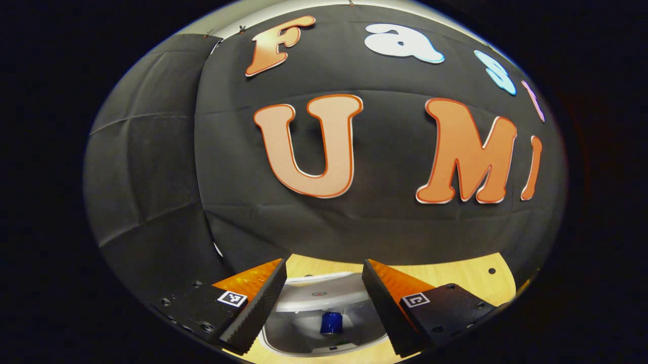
(1) How far off is point (391, 164) from whoever took this picture? Measure in centimeters. No need to be exact. Digits only.
Solution: 39
(2) How far off is point (196, 241) from whoever took this picture? Measure in centimeters. No need to be exact. Digits only.
Solution: 47
(3) How far off is point (311, 244) from whoever took this picture? Measure in centimeters. No need to be exact. Digits only.
Solution: 59
(4) How far off is point (238, 262) from whoever took this picture? Measure in centimeters. No need to be exact. Digits only.
Solution: 63
(5) How far off is point (255, 232) from whoever took this picture? Measure in centimeters. No need to be exact. Digits only.
Solution: 59
